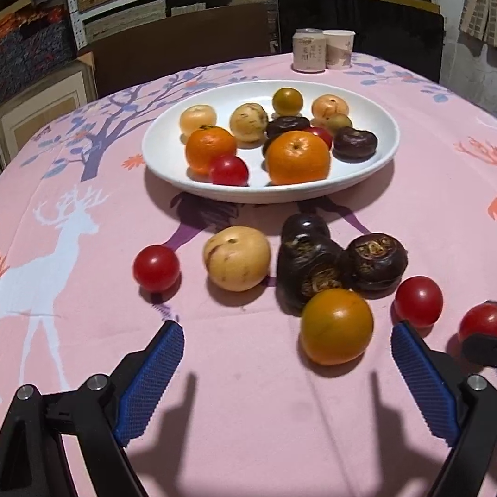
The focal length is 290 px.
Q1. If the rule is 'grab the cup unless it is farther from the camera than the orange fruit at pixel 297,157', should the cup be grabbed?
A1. No.

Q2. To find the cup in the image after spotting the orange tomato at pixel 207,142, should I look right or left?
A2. Right.

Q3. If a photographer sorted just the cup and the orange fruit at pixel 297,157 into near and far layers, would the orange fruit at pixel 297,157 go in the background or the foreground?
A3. The foreground.

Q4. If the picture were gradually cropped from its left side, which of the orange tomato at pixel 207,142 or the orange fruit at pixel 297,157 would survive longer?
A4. The orange fruit.

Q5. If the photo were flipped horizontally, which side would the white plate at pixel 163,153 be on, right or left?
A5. Right.

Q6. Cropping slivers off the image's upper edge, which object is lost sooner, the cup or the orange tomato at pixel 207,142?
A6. The cup.

